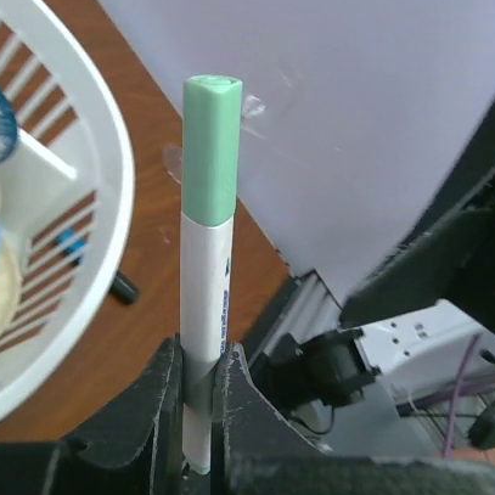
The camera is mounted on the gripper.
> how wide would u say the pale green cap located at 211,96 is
0.012 m.
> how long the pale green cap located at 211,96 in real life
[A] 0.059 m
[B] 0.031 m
B
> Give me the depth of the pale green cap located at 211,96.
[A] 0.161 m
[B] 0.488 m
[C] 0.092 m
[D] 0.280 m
C
